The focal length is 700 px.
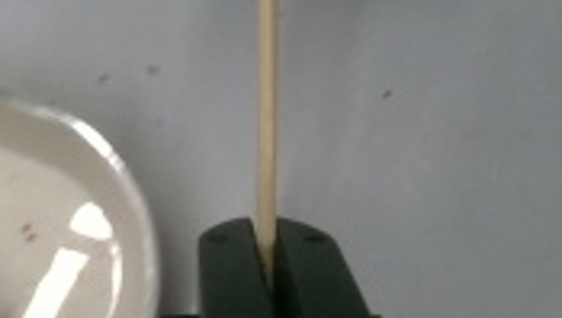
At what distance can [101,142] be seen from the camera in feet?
0.38

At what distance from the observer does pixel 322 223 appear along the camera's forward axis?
0.13 meters

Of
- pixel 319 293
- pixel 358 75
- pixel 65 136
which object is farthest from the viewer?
pixel 358 75

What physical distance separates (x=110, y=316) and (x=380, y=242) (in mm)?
53

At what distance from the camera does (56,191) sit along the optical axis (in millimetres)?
129

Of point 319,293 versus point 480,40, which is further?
point 480,40

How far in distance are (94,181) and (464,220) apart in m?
0.07

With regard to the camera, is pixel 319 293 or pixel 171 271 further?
pixel 171 271

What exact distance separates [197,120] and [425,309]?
0.184ft

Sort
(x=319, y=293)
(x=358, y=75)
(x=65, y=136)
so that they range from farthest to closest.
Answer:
(x=358, y=75), (x=65, y=136), (x=319, y=293)

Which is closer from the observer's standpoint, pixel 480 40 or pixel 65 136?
pixel 65 136

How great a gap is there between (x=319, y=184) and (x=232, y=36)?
0.03m

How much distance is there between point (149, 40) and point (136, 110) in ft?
0.05

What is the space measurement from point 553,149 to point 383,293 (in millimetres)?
42

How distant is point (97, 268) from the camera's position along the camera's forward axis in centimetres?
12.7

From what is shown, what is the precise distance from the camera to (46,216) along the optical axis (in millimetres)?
128

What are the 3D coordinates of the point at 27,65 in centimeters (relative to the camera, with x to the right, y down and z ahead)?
(-5.0, -1.8, 13.5)

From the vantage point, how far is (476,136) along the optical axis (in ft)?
0.46

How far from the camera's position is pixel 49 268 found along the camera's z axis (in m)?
0.13

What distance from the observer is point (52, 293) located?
12.6cm

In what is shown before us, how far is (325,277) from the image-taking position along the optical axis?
0.283 feet

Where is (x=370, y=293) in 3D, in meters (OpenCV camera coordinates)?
(0.017, 0.026, 0.133)

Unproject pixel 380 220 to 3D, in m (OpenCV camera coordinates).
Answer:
(0.018, 0.012, 0.135)
